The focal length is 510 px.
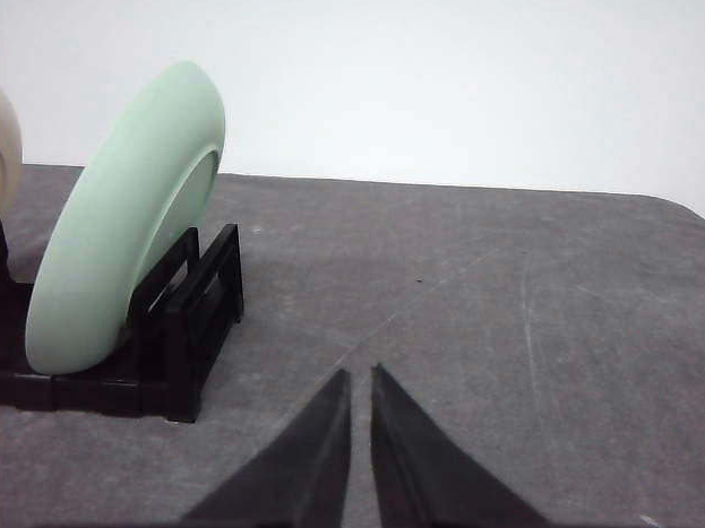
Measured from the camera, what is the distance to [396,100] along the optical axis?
68.4 centimetres

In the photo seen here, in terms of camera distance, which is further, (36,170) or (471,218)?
(36,170)

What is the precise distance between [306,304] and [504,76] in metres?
0.435

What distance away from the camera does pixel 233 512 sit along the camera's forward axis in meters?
0.070

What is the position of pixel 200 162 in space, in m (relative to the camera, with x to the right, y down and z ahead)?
(-0.087, -0.058, 0.295)

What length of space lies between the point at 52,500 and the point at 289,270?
26.5cm

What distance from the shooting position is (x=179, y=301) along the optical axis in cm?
27.8

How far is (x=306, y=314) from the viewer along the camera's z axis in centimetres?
41.1

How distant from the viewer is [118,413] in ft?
0.999

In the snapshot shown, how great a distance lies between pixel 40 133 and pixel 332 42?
43.0 cm

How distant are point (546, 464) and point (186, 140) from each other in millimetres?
259

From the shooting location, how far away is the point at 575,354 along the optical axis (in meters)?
0.378

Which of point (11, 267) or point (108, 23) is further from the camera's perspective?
point (108, 23)

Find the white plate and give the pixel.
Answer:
(2, 146)

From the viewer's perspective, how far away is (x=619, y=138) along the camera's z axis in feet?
2.258

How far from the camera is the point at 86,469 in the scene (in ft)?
0.889

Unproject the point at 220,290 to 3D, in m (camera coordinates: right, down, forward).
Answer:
(-0.094, 0.018, 0.364)

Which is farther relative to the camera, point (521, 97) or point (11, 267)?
point (521, 97)
